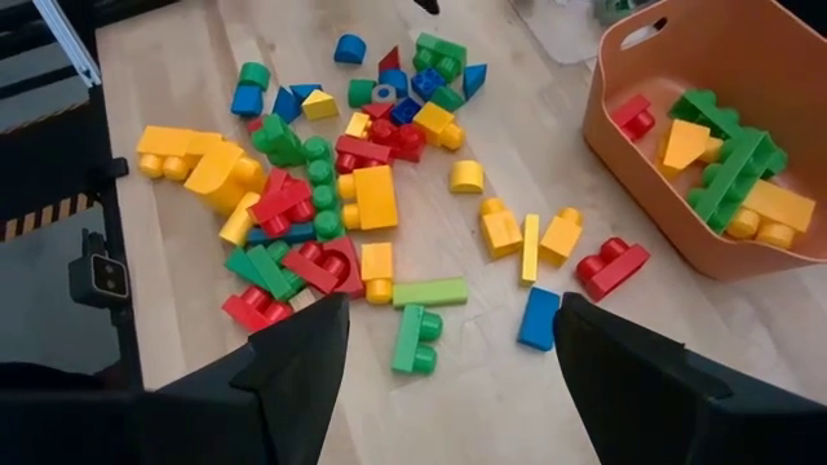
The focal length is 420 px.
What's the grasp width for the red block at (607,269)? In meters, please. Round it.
About 0.04 m
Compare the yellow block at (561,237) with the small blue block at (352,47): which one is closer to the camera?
The yellow block
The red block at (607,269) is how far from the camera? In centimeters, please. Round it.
About 41 cm
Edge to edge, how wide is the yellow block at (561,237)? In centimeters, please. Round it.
About 3 cm
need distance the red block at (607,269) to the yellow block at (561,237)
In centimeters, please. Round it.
About 5 cm
